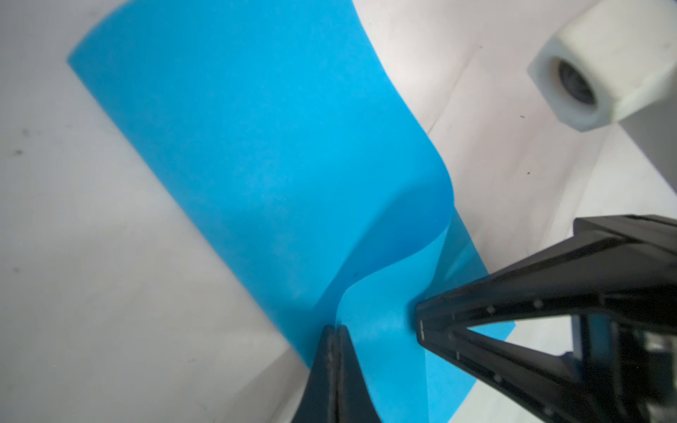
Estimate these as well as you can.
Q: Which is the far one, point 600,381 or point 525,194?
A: Point 525,194.
